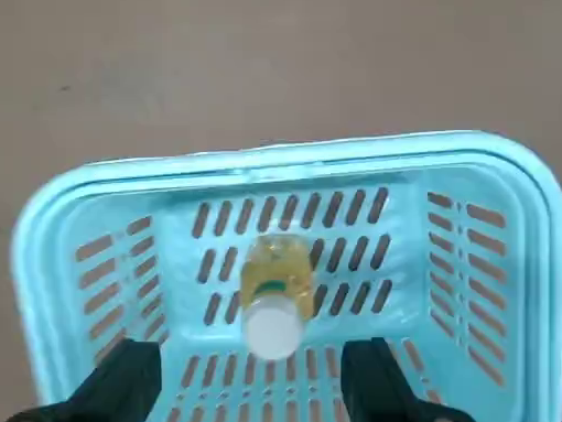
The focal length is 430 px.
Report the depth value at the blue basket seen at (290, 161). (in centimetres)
Around 23.9 centimetres.
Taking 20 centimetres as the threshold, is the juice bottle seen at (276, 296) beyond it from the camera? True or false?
true
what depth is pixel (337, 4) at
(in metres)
Roughly 0.388 metres from the viewpoint.
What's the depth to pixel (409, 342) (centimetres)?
41.7 centimetres.
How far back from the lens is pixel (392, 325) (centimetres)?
Estimated at 44.0 centimetres.
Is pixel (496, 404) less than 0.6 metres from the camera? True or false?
true
